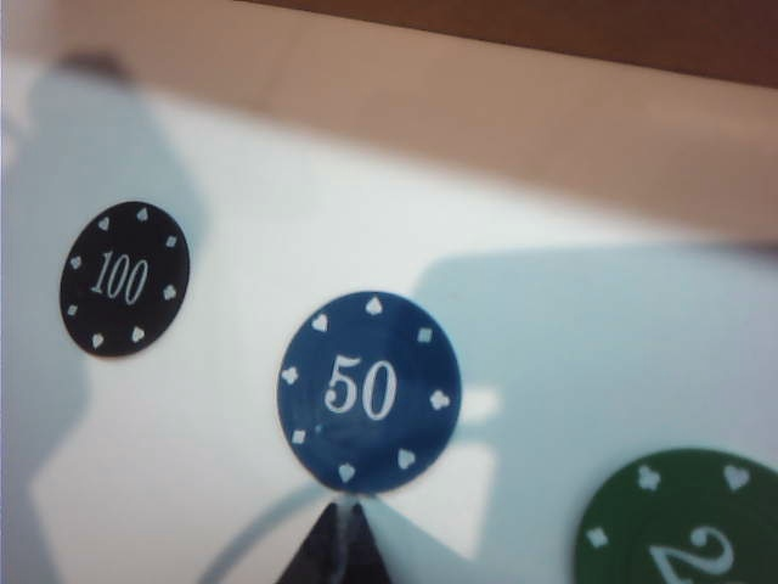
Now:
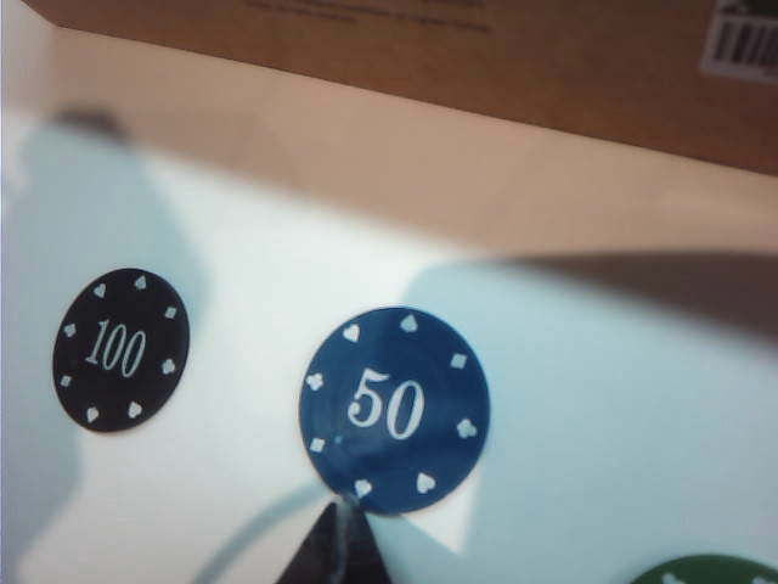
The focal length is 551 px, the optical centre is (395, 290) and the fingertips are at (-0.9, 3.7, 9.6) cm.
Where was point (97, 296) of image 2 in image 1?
[102, 229]
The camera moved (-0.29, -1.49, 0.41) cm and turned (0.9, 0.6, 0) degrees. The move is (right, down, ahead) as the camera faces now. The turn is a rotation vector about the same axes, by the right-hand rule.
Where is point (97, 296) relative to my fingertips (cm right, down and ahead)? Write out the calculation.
Match in image 1: (102, 229)
Lens distortion: small
Corrected for the turn = (102, 229) rotated by (-0.9, -0.6, 0) degrees = (95, 237)
Shift in y = 237 - 296 = -59 px
Pixels from centre = 237 - 290 = -53 px
Depth = (focal length * move down - pixels from centre * move ahead) / shift = (551 * (-1.49) - (-53) * 0.41) / (-59) = (-820.99 - (-21.73)) / (-59) = -799.26 / (-59) = 13.5 cm
Right of the camera = (x - centre x) * depth / focal length = (97 - 395) * 13.5 / 551 = -7.3 cm
Down from the camera = (y - centre y) * depth / focal length = (296 - 290) * 13.5 / 551 = 0.1 cm
From the fingertips = (right, down, depth) - fingertips = (-7.3, 0.1, 13.5) - (-0.9, 3.7, 9.6) = (-6.4, -3.6, 3.9) cm
Between the fingers? no
